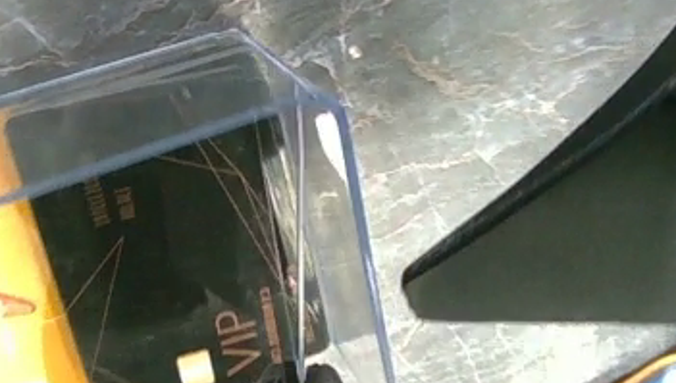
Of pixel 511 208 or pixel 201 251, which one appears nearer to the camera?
pixel 511 208

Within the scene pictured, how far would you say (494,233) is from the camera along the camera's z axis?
0.534ft

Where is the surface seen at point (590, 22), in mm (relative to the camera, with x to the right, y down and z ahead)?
(70, -46, 239)

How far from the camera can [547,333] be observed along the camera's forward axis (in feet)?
0.92

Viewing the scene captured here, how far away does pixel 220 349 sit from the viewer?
0.703ft

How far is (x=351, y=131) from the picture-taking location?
0.23m

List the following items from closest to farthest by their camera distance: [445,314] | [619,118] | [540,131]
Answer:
[619,118], [445,314], [540,131]

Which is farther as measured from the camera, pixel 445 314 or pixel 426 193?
pixel 426 193

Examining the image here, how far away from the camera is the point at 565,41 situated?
0.783 feet

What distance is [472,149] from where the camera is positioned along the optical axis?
0.793ft

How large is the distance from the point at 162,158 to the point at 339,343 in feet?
0.30

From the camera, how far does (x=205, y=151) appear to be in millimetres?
193

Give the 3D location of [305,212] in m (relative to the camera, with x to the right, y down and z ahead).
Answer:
(-0.009, 0.006, 0.222)

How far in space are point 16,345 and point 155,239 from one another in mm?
49

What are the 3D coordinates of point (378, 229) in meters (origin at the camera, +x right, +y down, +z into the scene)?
(0.011, 0.012, 0.241)

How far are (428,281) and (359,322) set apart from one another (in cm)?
7.8

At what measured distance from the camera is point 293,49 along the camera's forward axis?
0.21 m

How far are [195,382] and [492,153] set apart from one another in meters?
0.11

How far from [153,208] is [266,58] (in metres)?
0.05

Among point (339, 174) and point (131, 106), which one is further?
point (339, 174)

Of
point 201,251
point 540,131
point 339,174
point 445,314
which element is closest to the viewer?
point 445,314

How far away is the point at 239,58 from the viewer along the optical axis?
0.663 feet
